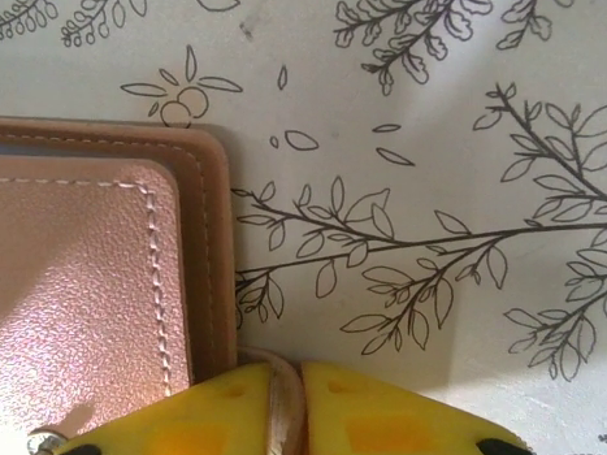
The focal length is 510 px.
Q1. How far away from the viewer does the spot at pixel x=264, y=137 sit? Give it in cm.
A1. 7.7 cm

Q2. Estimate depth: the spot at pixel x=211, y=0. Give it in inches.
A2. 2.8 in

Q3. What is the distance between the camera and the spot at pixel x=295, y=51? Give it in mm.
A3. 71 mm

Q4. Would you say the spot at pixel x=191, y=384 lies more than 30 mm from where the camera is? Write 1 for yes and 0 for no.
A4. 1

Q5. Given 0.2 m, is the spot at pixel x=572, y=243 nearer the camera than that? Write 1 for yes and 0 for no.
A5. 1

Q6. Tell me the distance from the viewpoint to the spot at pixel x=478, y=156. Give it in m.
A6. 0.072 m

